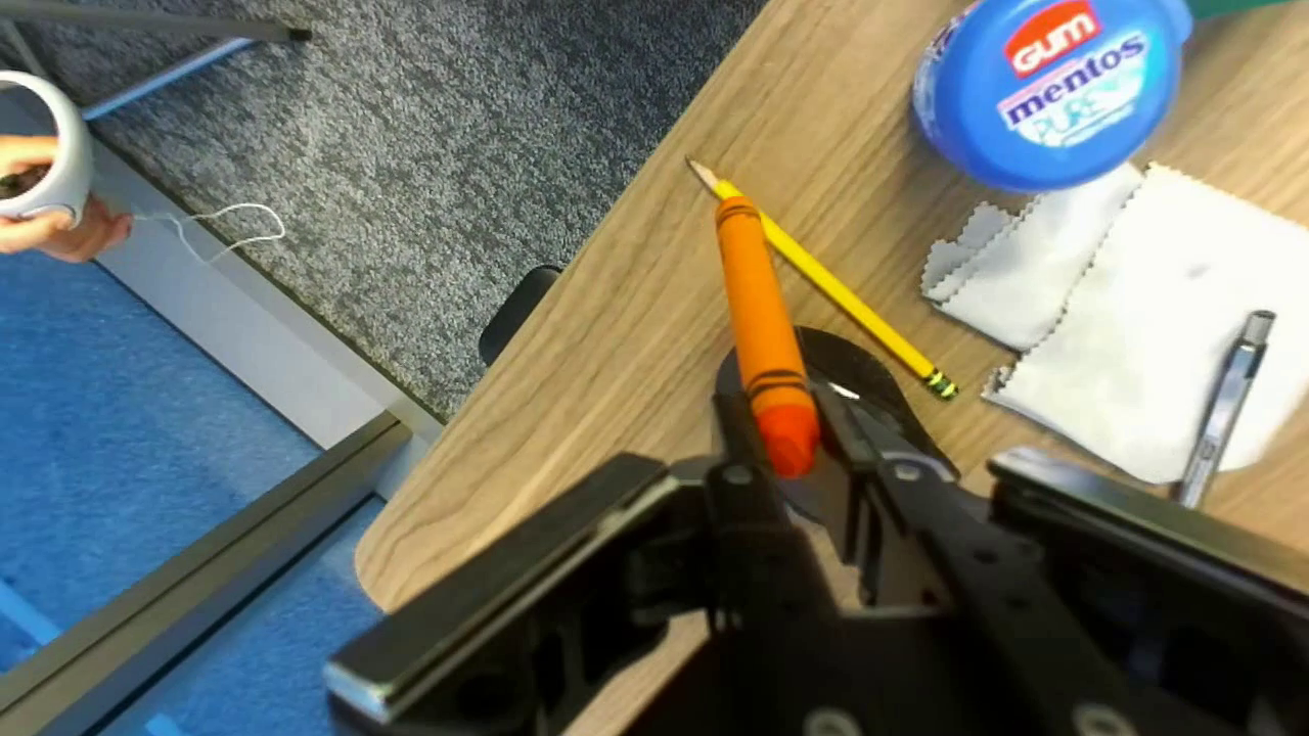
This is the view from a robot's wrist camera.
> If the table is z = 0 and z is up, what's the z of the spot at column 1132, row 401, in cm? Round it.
2cm
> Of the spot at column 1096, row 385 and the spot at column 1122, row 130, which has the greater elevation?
The spot at column 1122, row 130
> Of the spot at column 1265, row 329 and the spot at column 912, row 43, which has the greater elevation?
The spot at column 1265, row 329
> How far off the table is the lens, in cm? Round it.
32cm
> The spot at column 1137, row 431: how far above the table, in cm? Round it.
2cm
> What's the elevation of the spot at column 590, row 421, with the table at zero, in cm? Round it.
0cm
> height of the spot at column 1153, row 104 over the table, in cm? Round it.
10cm
